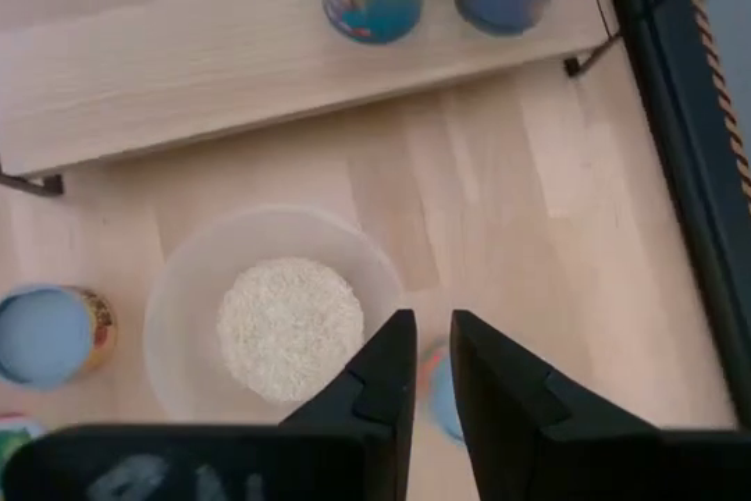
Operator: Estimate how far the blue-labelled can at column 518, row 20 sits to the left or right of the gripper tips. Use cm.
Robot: That's 7.3 cm to the right.
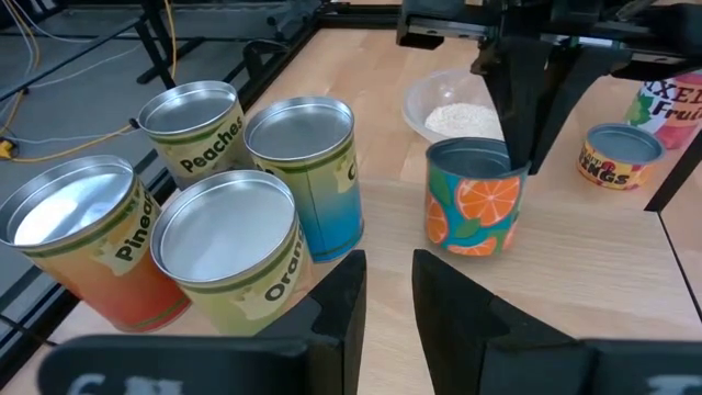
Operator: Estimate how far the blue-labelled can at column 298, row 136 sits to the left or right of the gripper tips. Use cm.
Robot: That's 4.4 cm to the left.
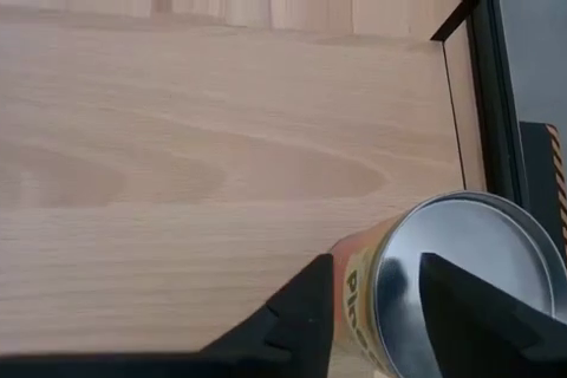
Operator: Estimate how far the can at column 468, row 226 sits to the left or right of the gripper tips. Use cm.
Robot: That's 3.1 cm to the right.
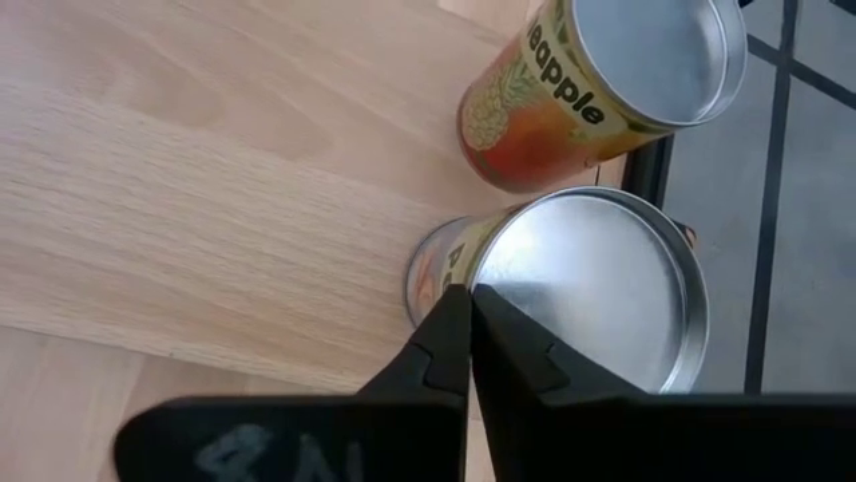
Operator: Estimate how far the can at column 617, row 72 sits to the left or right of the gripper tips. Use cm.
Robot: That's 4.8 cm to the right.
